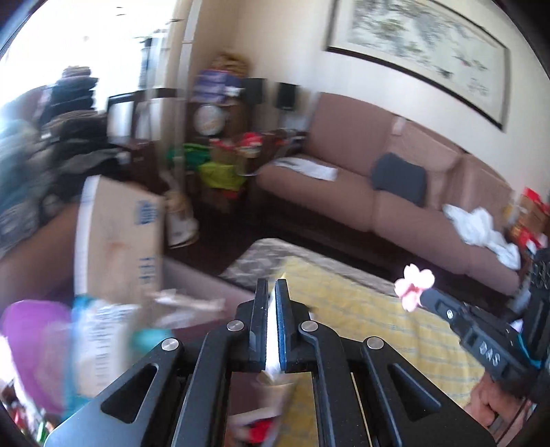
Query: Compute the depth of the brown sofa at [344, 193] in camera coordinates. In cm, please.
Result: About 98 cm
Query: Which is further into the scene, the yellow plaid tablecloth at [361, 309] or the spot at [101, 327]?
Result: The yellow plaid tablecloth at [361, 309]
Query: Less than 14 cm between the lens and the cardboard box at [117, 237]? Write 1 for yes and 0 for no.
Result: 0
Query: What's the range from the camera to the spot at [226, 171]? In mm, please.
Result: About 1205 mm
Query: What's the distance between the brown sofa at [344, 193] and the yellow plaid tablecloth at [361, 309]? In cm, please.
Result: About 68 cm
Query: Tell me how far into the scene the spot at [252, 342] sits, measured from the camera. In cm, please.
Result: About 8 cm
